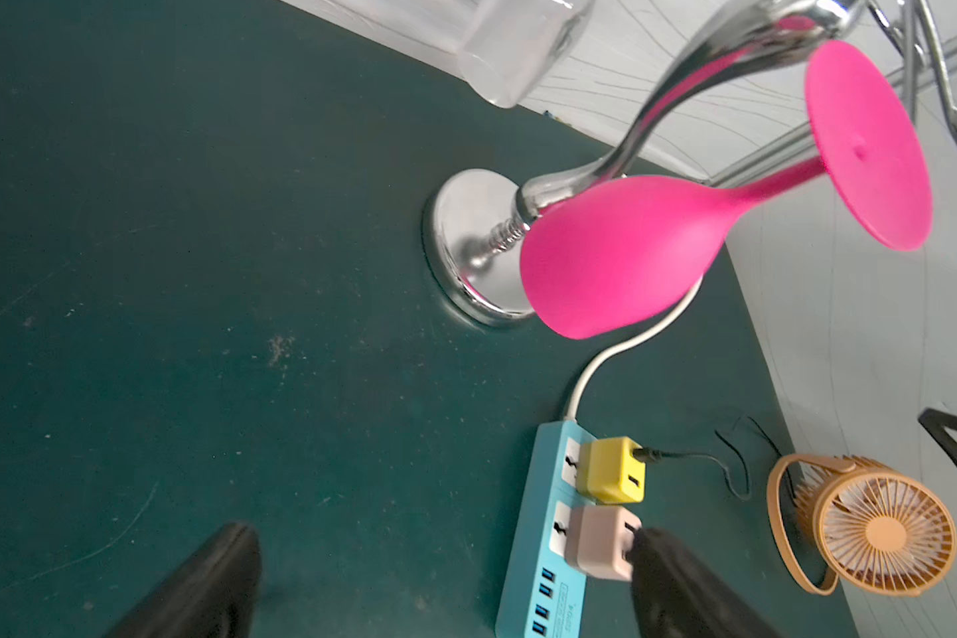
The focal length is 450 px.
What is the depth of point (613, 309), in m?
0.241
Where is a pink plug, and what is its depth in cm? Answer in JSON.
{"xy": [600, 544], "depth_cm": 31.6}
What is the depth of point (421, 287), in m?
0.374
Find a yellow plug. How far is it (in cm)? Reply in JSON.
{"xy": [616, 477], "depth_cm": 33.6}
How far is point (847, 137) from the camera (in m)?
0.154
